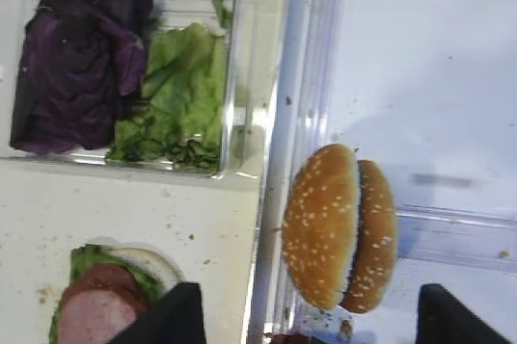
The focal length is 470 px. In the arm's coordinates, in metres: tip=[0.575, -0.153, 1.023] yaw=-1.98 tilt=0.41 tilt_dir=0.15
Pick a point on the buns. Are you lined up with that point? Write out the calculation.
Buns: at (340, 225)
Going straight down, the gripper lands at: (363, 247)
Offset right in the picture ≈ -0.011 m
Offset up in the picture ≈ 0.012 m
Picture right, in the arm's axes = (cos(yaw), sin(yaw)) = (cos(-1.98), sin(-1.98)) = (-0.398, -0.917)
Picture up, in the arm's axes = (-sin(yaw), cos(yaw)) = (0.917, -0.398)
Move = offset right × picture right + offset up × picture up = -0.011 × (-0.398, -0.917) + 0.012 × (0.917, -0.398) = (0.015, 0.005) m
New position = tip + move = (0.575, -0.153) + (0.015, 0.005) = (0.590, -0.148) m
Distance to move = √(0.015² + 0.005²) = 0.016 m
Lined up (within 0.02 m)? 0.016 < 0.02, so yes
